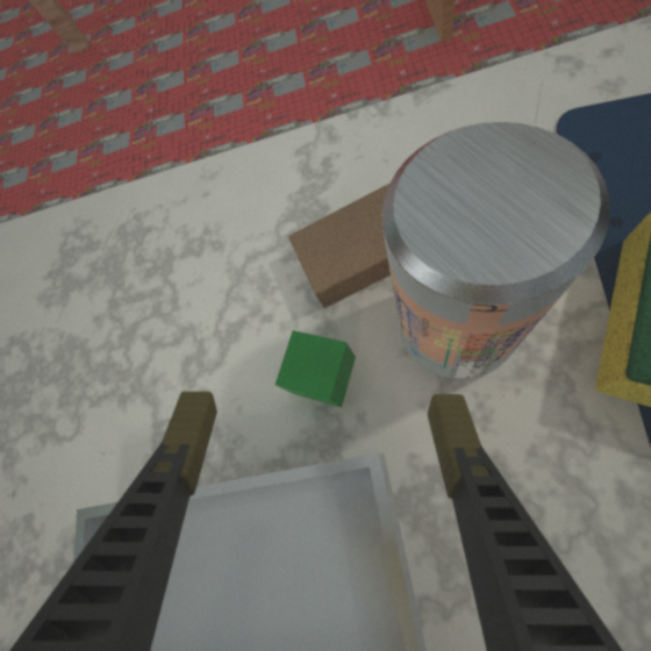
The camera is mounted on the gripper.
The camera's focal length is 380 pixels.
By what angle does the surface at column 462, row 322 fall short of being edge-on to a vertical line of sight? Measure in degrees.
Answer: 0
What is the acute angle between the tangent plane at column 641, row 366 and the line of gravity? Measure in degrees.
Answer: 89
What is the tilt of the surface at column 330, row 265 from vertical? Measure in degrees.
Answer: 90
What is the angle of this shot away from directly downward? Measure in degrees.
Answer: 23
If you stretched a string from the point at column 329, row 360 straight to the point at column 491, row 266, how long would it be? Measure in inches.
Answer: 4.4
